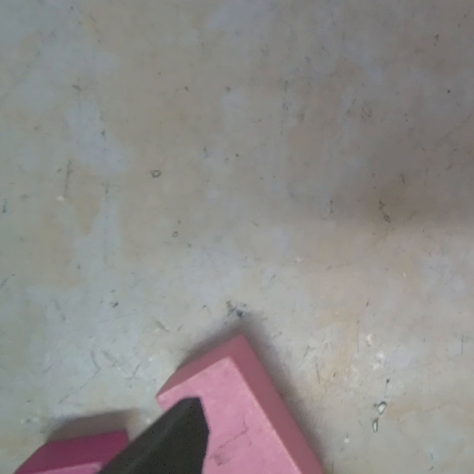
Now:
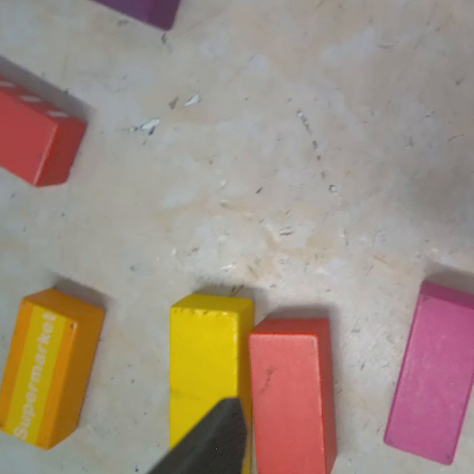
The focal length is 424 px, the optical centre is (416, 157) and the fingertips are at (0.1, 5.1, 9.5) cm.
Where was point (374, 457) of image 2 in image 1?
out of view
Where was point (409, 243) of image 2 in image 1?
[10, 412]
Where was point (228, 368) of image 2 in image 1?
out of view
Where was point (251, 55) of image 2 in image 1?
out of view
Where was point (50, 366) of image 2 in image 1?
out of view
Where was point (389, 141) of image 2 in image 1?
out of view
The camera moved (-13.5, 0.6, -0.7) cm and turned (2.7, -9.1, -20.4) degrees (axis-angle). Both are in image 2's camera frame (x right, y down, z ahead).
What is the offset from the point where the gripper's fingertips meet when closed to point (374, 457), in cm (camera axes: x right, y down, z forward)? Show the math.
Match in image 1: out of view, so can't triangulate
Depth ≈ 18.0 cm
Right of the camera ≈ -1.8 cm
Down from the camera ≈ 11.9 cm
From the fingertips = (right, down, depth) - fingertips = (-1.8, 11.9, 18.0) - (0.1, 5.1, 9.5) = (-1.9, 6.8, 8.5) cm
Would the fingertips close on that exact spot? no
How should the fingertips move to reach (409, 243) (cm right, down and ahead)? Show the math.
Match in image 1: (10, 412)
Lens distortion: small
Without the rotation = (10, 412) rotated by (-2.7, 9.1, 20.4) degrees = (60, 272)
Disparity in x = 60 - 409 = -349 px
Pixels from centre = 60 - 416 = -356 px
Depth = (focal length × move right - pixels from centre × move ahead) / disparity = (424 × (-13.5) - (-356) × (-0.7)) / (-349) = (-5724 - 249.2) / (-349) = -5973.2 / (-349) = 17.1 cm
Right of the camera ≈ -0.3 cm
Down from the camera ≈ 3.2 cm
From the fingertips = (right, down, depth) - fingertips = (-0.3, 3.2, 17.1) - (0.1, 5.1, 9.5) = (-0.4, -1.9, 7.6) cm
Would the fingertips close on that exact spot? no
